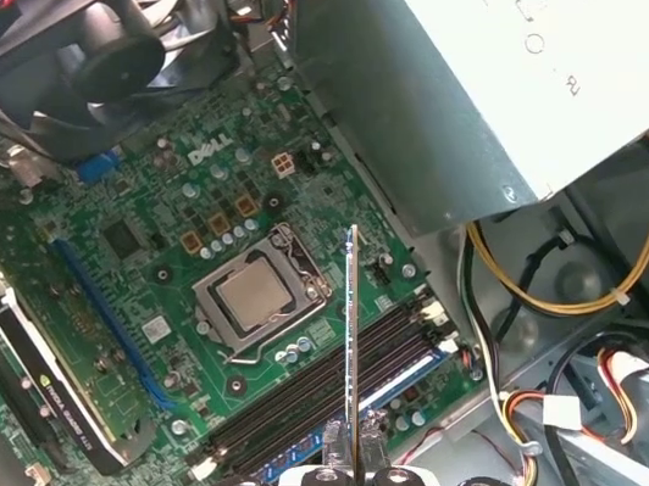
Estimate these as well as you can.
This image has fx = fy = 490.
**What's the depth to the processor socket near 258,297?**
27.0 centimetres.

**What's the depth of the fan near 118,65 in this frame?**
17.5 centimetres.

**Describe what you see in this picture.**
A gripper holds a thin board edge-on above the inside of an open Dell computer, with a motherboard, a processor in its socket, a fan, memory slots and bundles of cables in view.

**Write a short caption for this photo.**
Gripper working inside an open desktop computer

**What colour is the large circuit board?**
The large circuit board is green.

